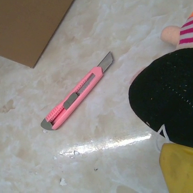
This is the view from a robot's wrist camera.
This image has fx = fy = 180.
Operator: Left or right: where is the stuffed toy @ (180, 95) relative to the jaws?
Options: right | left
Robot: right
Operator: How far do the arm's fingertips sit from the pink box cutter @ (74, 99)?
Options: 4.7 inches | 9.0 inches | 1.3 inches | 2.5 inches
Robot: 9.0 inches
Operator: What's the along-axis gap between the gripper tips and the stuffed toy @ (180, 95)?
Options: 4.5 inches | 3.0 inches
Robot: 3.0 inches
